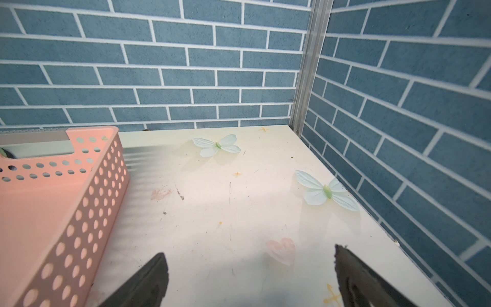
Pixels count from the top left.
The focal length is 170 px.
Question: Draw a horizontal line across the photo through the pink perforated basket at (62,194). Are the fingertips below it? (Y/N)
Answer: Y.

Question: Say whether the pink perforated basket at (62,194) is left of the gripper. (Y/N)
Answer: Y

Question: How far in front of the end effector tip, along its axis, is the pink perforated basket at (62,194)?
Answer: Something like 141 mm.

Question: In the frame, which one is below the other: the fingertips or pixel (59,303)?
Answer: Pixel (59,303) appears below the fingertips in the frame.

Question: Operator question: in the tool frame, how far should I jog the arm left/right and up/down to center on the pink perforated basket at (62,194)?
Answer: Shift 277 mm to the left and 69 mm down.

